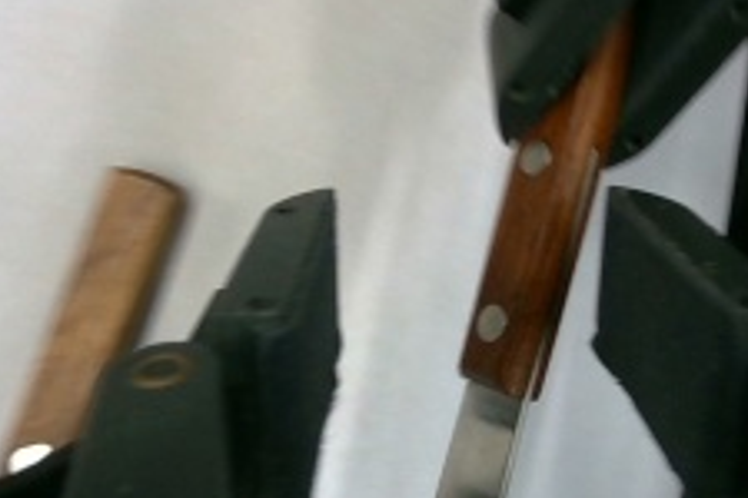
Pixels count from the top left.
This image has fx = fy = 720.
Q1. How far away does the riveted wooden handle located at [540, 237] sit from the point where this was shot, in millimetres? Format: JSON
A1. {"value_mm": 114}

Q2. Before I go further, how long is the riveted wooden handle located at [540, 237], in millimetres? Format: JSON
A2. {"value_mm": 54}

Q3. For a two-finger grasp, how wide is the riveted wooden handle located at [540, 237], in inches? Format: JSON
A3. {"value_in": 0.5}

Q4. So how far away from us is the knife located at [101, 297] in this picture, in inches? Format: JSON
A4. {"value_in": 5.9}

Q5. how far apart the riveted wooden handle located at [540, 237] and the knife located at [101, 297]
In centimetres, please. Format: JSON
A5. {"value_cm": 9.2}

